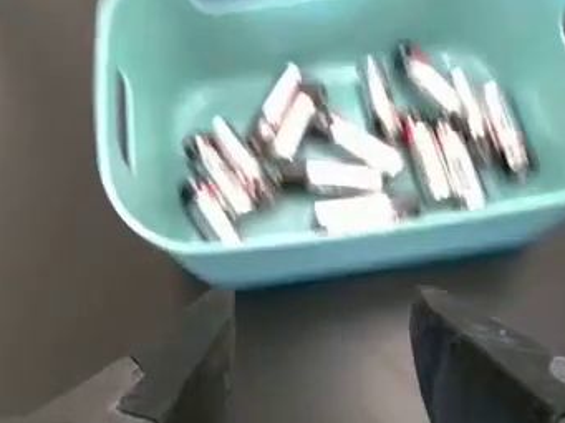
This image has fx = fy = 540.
The silvery Energizer battery located at x=429, y=82 or the silvery-black battery located at x=333, y=178: which one is nearer the fingertips? -> the silvery-black battery
Is the black-and-silver battery located at x=506, y=133 left or right of the robot hand? -> right
how far the teal bin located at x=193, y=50 from gripper fingers
Report lengths in cm. -> 20.5 cm
Moving forward 30 cm along where it's aimed, does the hand stay short of the black-and-silver battery located at x=506, y=133? Yes or no? -> no
